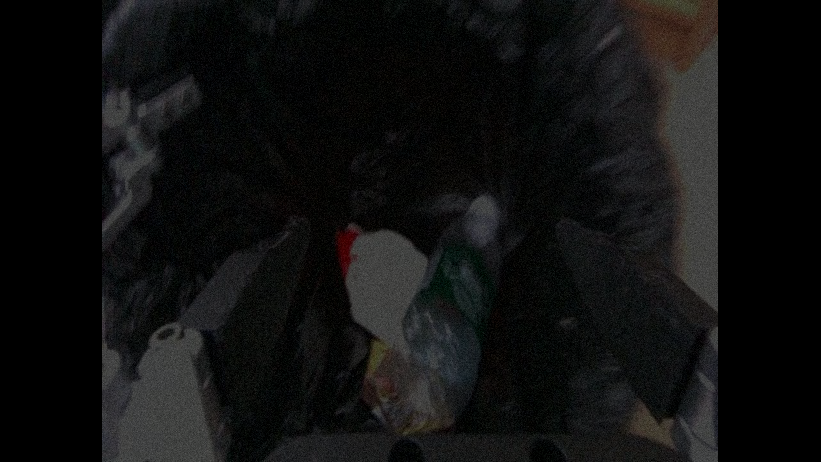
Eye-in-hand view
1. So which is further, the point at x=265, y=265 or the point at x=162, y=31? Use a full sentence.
Between the point at x=162, y=31 and the point at x=265, y=265, the one that lies farther from the camera is the point at x=162, y=31.
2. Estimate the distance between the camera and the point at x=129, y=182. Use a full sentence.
Measured from the camera, the point at x=129, y=182 is 14.3 centimeters away.
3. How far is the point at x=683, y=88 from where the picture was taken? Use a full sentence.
The z-distance from the camera to the point at x=683, y=88 is 47.3 centimeters.
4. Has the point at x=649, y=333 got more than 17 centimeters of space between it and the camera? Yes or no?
no
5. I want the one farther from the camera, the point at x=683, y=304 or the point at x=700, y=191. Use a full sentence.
Ranking the point at x=683, y=304 and the point at x=700, y=191 by depth, the farther comes out as the point at x=700, y=191.
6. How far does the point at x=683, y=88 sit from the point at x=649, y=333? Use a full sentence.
Taking depth into account, the point at x=649, y=333 and the point at x=683, y=88 are 55.4 centimeters apart.
